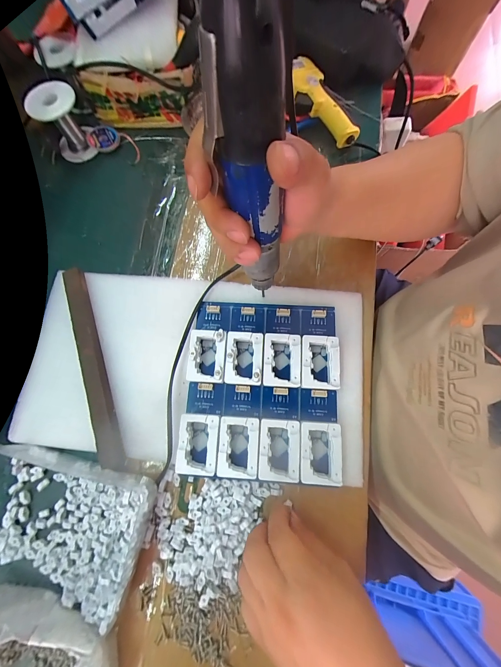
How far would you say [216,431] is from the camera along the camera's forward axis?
27.1cm

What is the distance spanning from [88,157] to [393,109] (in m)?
0.503

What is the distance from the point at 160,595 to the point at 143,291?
1.057 feet

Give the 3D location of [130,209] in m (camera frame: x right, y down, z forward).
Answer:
(-0.172, -0.177, 0.380)

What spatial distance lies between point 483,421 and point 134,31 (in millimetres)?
584

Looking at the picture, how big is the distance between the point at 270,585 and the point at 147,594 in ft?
0.477

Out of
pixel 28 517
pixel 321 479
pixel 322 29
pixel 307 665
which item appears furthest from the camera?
pixel 322 29

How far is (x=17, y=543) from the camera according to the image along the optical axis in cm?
27.1

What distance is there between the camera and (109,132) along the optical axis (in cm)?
39.6

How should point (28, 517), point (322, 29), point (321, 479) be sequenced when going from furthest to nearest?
1. point (322, 29)
2. point (28, 517)
3. point (321, 479)

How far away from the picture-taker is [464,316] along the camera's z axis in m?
0.244

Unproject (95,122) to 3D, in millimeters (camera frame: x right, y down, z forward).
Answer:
(-238, -325, 406)

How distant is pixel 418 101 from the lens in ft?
2.367

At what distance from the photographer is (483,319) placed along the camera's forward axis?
22.9cm

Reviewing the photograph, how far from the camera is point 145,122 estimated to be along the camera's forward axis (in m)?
0.399

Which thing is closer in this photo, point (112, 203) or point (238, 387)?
point (238, 387)

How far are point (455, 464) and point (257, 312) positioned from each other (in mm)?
228

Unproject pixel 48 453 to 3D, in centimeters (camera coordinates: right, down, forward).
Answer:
(-22.2, 13.1, 29.1)

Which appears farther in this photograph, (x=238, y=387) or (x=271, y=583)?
(x=238, y=387)

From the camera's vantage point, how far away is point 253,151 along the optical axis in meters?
0.139

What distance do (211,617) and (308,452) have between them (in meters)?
0.177

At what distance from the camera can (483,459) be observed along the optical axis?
20.3cm

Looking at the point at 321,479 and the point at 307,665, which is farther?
the point at 321,479
